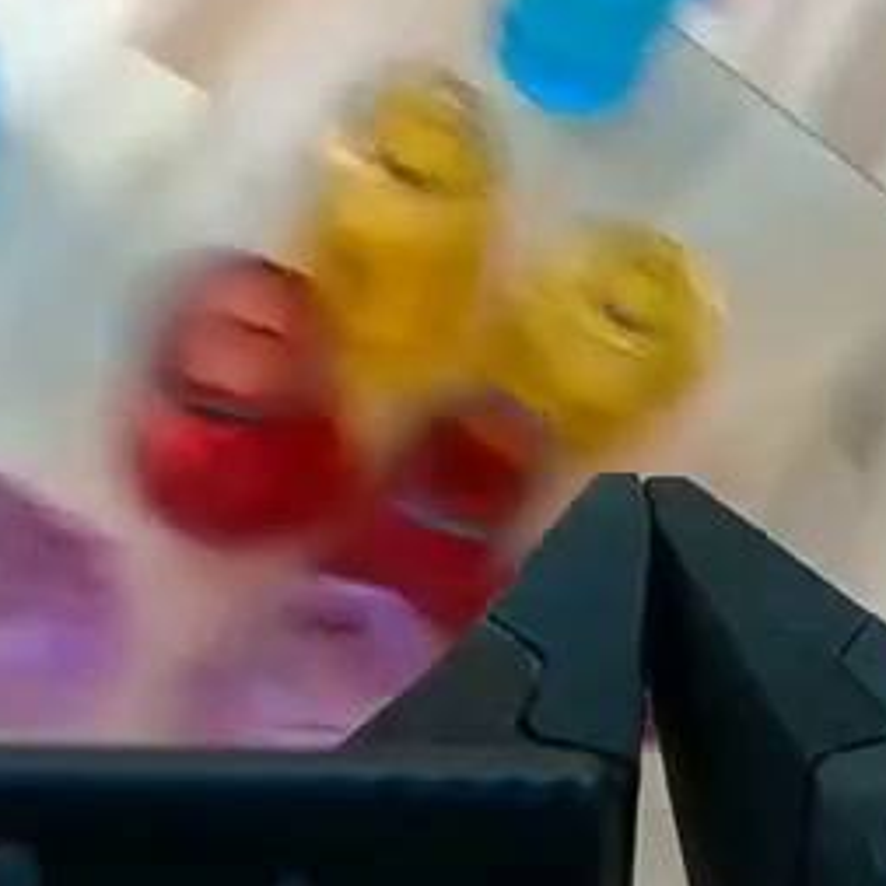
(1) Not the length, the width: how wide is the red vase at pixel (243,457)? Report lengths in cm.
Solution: 4.8 centimetres
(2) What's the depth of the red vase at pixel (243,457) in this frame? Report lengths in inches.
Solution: 11.1 inches
